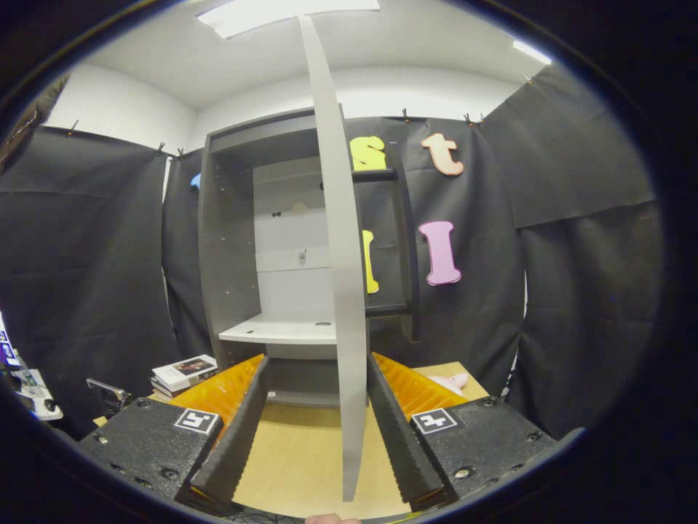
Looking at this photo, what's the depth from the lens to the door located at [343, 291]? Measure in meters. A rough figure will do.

0.11 m

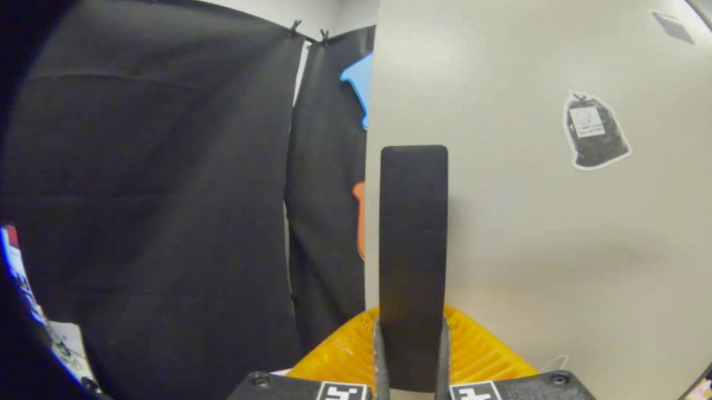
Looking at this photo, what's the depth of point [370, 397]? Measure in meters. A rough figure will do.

0.06 m

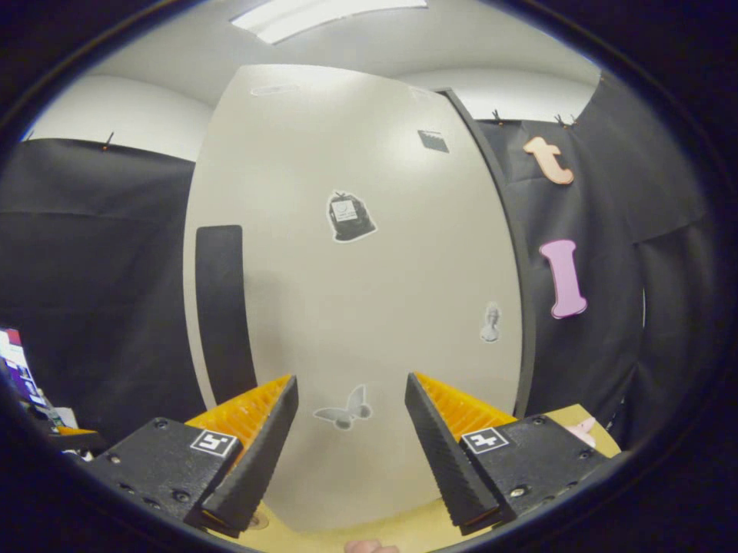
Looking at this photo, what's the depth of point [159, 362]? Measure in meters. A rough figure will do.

0.60 m

